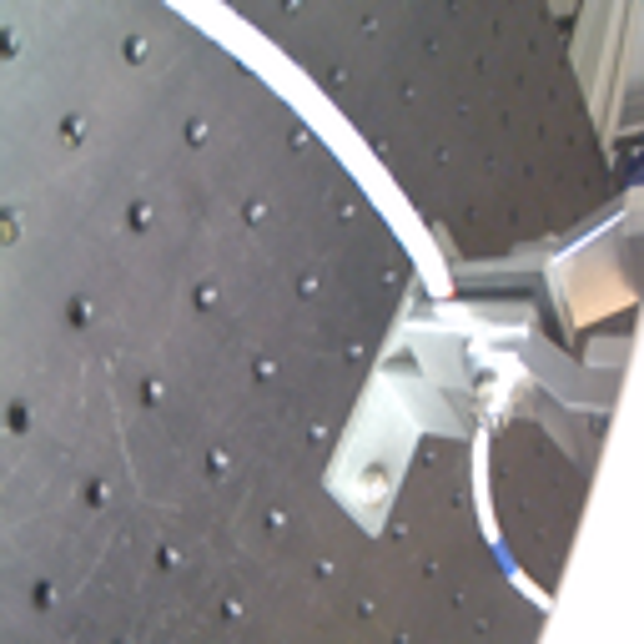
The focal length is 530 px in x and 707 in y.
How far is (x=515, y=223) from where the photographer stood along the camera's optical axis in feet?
0.785

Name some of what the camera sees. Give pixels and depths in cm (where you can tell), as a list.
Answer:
- cable (329, 138)
- fixture (405, 415): 18.7 cm

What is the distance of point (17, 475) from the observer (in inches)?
4.45

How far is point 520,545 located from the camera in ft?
0.796

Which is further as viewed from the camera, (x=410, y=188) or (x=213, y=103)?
(x=410, y=188)

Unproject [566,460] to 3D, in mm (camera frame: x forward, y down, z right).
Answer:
(271, 59, 139)

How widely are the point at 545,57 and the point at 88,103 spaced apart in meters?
0.244

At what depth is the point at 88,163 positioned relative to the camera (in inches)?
4.89

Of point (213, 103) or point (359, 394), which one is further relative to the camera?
point (359, 394)

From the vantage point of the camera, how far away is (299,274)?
16.4 centimetres

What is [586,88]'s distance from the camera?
1.152 feet

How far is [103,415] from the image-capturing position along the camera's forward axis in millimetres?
127

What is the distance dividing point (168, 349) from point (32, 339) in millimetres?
36

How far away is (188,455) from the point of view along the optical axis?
5.53 inches

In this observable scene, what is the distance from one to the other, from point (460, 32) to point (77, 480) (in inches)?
7.88

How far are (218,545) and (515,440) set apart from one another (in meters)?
0.154

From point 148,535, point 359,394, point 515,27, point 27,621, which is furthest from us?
point 515,27

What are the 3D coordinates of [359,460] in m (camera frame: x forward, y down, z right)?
(0.174, 0.035, 0.014)
